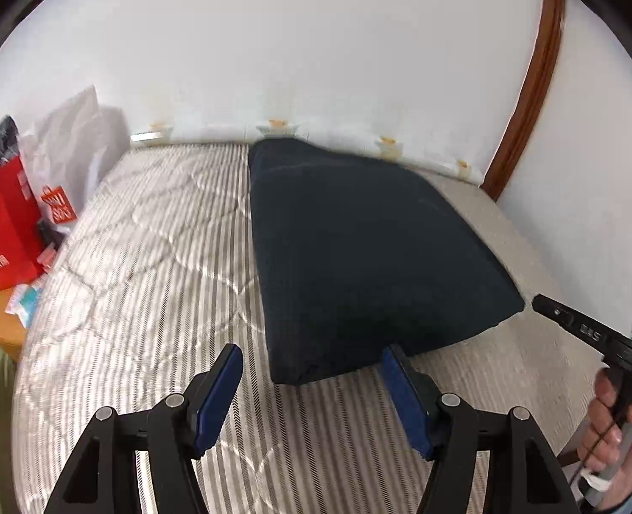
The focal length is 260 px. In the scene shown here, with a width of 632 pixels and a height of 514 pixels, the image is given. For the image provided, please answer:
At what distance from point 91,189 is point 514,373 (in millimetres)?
741

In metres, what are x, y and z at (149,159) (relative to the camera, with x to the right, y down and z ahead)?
(-0.297, -0.182, 0.380)

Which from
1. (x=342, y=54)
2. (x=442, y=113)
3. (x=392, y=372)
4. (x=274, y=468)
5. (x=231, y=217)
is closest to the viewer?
(x=392, y=372)

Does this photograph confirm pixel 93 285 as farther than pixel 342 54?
No

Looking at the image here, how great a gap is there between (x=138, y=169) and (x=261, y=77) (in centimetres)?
28.9

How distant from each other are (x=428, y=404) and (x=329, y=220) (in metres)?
0.179

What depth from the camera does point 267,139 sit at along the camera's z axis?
1.223 ft

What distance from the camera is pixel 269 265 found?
0.651 feet

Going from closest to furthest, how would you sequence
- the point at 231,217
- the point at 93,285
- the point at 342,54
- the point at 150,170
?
the point at 93,285 → the point at 231,217 → the point at 150,170 → the point at 342,54

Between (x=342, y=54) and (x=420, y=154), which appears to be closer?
(x=342, y=54)

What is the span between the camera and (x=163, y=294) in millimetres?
209

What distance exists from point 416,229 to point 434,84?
48.5 centimetres

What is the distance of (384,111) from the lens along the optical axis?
1.687 feet

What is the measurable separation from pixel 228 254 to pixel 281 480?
213 mm

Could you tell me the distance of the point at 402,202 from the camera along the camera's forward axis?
268 mm

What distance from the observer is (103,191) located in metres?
0.301

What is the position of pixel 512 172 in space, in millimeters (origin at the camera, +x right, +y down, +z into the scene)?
(613, -275, 614)

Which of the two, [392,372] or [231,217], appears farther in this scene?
[231,217]

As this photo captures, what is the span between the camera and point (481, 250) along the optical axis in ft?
0.821

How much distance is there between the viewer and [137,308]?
0.630 feet

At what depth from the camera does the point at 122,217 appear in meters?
0.270

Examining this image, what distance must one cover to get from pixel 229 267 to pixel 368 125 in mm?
468

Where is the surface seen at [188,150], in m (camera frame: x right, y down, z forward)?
(-0.235, -0.204, 0.421)
